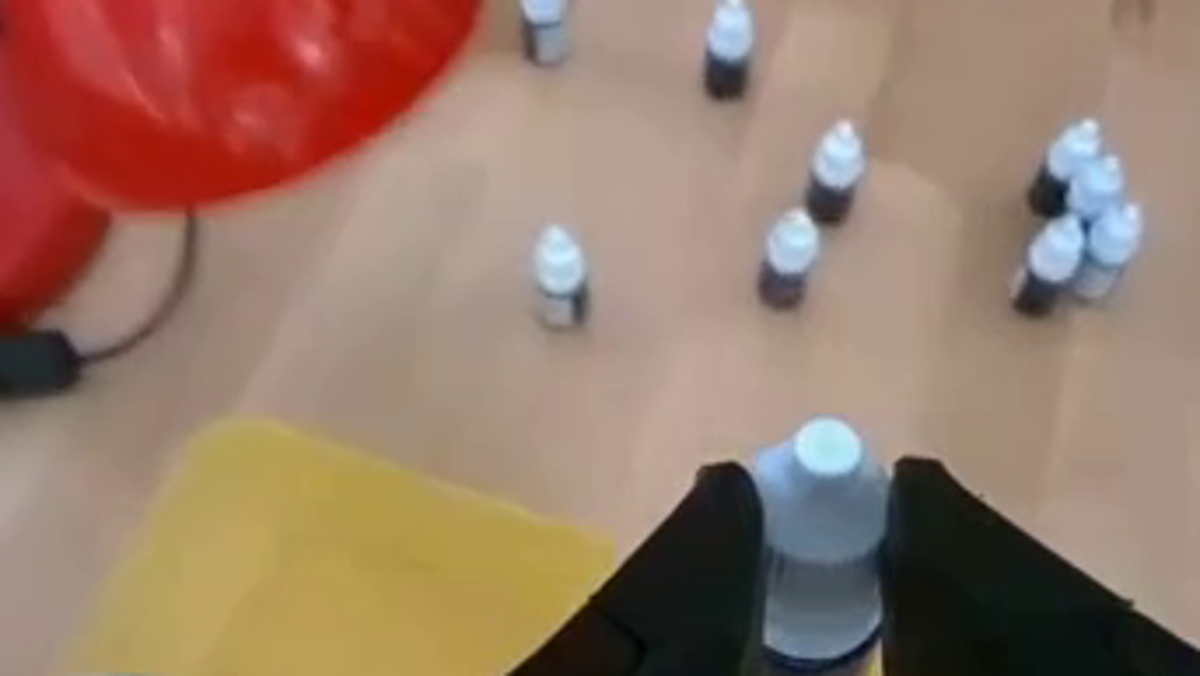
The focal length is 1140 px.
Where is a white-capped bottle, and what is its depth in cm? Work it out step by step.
Location: (1117, 232)
Endpoints: (1078, 296), (1136, 204)
Span in the image = √((1136 - 1078)² + (296 - 204)²) = 109 px
True span ≈ 4.1 cm
Distance = focal length × true span / span in the image = 1140 × 4.1 / 109 = 42.9 cm
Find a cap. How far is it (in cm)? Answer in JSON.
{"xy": [837, 159], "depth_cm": 42.0}
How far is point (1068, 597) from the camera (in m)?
0.075
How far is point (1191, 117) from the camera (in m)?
0.492
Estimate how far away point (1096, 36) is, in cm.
51.3
